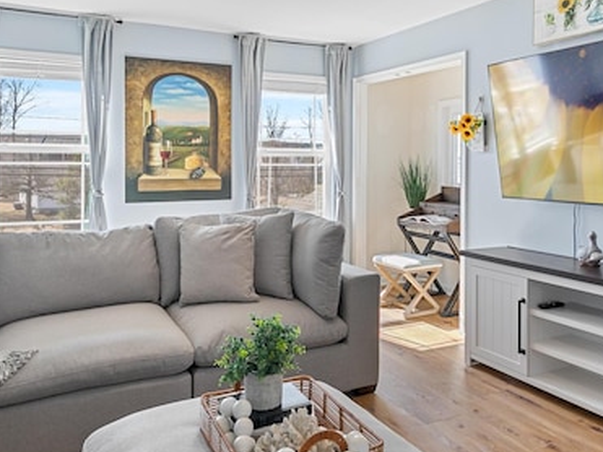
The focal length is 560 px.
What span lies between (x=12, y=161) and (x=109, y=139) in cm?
74

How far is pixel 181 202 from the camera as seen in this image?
4.93m

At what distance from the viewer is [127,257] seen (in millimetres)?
3224

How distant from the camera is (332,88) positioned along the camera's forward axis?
548cm

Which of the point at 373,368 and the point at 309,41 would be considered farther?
the point at 309,41

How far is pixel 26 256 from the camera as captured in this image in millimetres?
3014

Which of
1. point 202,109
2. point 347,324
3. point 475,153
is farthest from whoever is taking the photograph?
point 202,109

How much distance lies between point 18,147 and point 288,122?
92.5 inches

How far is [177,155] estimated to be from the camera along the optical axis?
4858 mm

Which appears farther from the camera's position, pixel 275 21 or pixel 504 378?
pixel 275 21

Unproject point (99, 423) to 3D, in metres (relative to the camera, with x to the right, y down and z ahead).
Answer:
(-0.87, 0.85, 2.58)

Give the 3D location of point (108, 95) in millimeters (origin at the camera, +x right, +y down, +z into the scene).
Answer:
(-1546, -1056, 4502)

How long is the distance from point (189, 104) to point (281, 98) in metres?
0.97

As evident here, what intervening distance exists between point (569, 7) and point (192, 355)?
2.89 m

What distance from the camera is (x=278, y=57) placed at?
17.3ft

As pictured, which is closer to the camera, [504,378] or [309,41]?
[504,378]

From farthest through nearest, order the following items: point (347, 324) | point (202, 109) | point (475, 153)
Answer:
1. point (202, 109)
2. point (475, 153)
3. point (347, 324)

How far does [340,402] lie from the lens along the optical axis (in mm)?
1975

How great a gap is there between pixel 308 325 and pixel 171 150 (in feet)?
8.06

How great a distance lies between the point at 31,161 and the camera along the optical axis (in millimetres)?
4512

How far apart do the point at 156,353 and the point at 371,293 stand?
1.20 meters

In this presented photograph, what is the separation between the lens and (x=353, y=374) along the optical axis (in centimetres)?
318

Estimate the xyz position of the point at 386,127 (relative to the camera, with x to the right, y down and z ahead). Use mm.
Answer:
(902, -1054, 5889)
